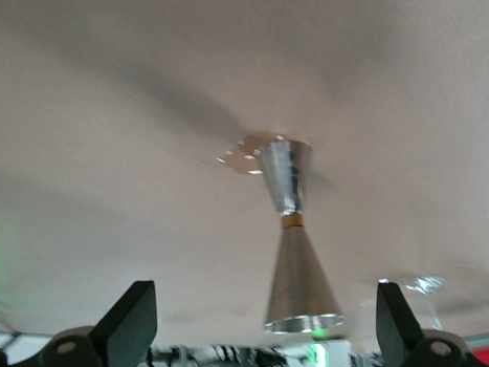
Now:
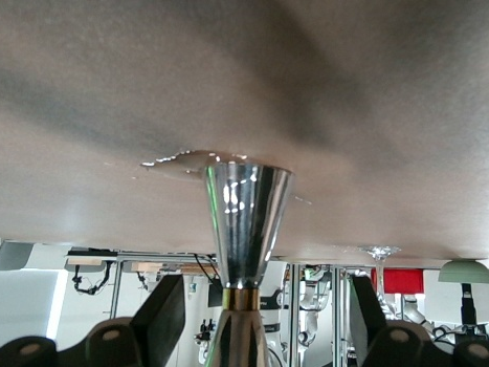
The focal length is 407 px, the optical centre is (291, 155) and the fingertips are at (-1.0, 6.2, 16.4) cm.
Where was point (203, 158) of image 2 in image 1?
[253, 143]
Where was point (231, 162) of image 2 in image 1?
[272, 142]
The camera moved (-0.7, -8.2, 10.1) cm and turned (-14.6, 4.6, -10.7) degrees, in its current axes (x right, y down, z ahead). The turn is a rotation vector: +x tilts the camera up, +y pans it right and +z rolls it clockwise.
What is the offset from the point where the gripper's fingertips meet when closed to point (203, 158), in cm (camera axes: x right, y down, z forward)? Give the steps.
Match in image 1: (253, 143)
Lens distortion: small
With the camera's turn undone = (253, 143) rotated by (14.6, -4.6, 10.7) degrees = (230, 25)
Disparity in y = 25 − 158 = -133 px
Pixels from centre = 25 − 155 = -130 px
Depth = (focal length × move down − pixels from centre × move ahead) / disparity = (407 × (-8.2) − (-130) × 10.1) / (-133) = (-3337.4 − (-1313)) / (-133) = -2024.4 / (-133) = 15.2 cm
Right of the camera = (x − centre x) × depth / focal length = (203 − 291) × 15.2 / 407 = -3.3 cm
Down from the camera = (y − centre y) × depth / focal length = (158 − 155) × 15.2 / 407 = 0.1 cm
Offset = (right, down, depth) − fingertips = (-3.3, 0.1, 15.2) − (-1.0, 6.2, 16.4) = (-2.3, -6.1, -1.2) cm
Between the fingers? no
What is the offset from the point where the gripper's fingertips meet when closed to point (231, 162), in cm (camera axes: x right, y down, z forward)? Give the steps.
Match in image 1: (272, 142)
Lens distortion: small
With the camera's turn undone = (272, 142) rotated by (14.6, -4.6, 10.7) degrees = (250, 28)
Disparity in y = 28 − 162 = -134 px
Pixels from centre = 28 − 155 = -127 px
Depth = (focal length × move down − pixels from centre × move ahead) / disparity = (407 × (-8.2) − (-127) × 10.1) / (-134) = (-3337.4 − (-1282.7)) / (-134) = -2054.7 / (-134) = 15.3 cm
Right of the camera = (x − centre x) × depth / focal length = (231 − 291) × 15.3 / 407 = -2.3 cm
Down from the camera = (y − centre y) × depth / focal length = (162 − 155) × 15.3 / 407 = 0.3 cm
Offset = (right, down, depth) − fingertips = (-2.3, 0.3, 15.3) − (-1.0, 6.2, 16.4) = (-1.3, -5.9, -1.1) cm
Between the fingers? no
